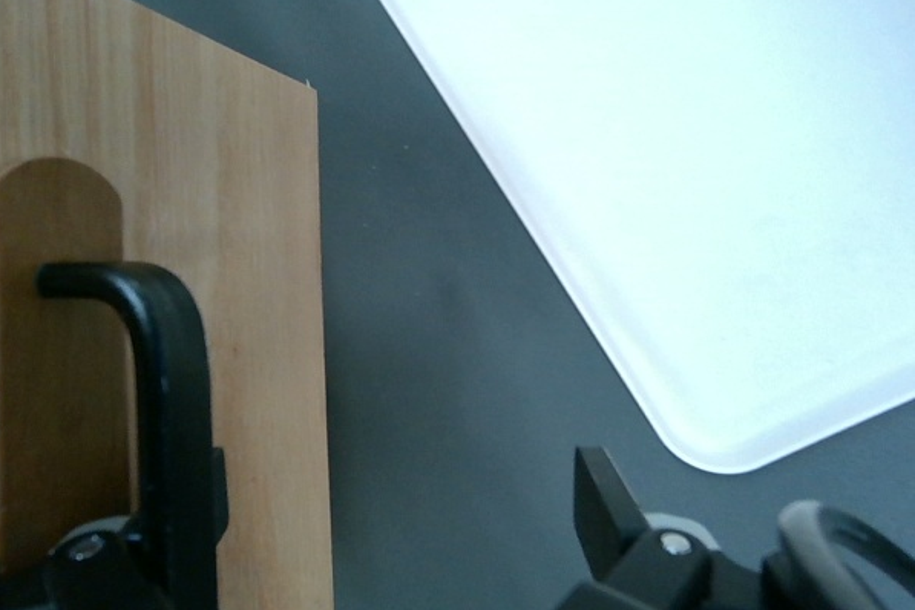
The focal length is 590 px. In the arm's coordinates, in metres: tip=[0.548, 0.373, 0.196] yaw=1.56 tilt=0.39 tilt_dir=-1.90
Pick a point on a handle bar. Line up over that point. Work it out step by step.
Handle bar: at (166, 391)
Going straight down, the gripper lands at: (550, 337)
Gap right in the picture ≈ -0.018 m
Gap up in the picture ≈ 0.030 m (as if seen from straight overhead; perspective puts the point's pixel below the landing spot)
Picture right, in the arm's axes = (cos(yaw), sin(yaw)) = (cos(1.56), sin(1.56)) = (0.011, 1.000)
Picture up, in the arm's axes = (-sin(yaw), cos(yaw)) = (-1.000, 0.011)
Move = gap right · picture right + gap up · picture up = -0.018 · (0.011, 1.000) + 0.030 · (-1.000, 0.011) = (-0.030, -0.018) m
Target = tip + move = (0.548, 0.373) + (-0.030, -0.018) = (0.518, 0.355) m
Distance to move = √((-0.030)² + (-0.018)²) = 0.035 m
Lined up to begin with (within 0.02 m)? 0.035 ≥ 0.02, so no
